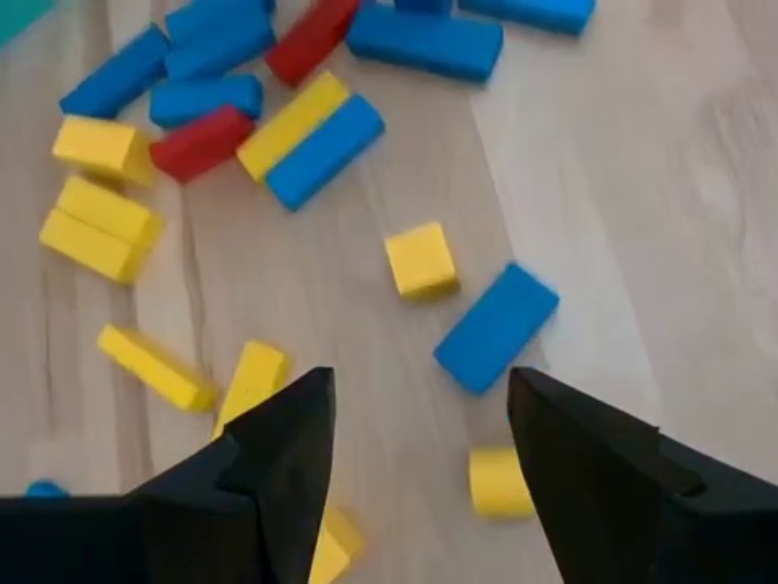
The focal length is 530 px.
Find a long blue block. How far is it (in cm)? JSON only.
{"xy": [446, 46], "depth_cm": 29.9}
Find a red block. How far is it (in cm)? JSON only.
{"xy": [198, 146], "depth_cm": 32.1}
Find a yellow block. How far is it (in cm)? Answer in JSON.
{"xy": [313, 106], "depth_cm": 31.3}
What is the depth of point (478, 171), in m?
0.294
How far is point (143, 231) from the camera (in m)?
0.331
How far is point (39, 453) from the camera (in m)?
0.335
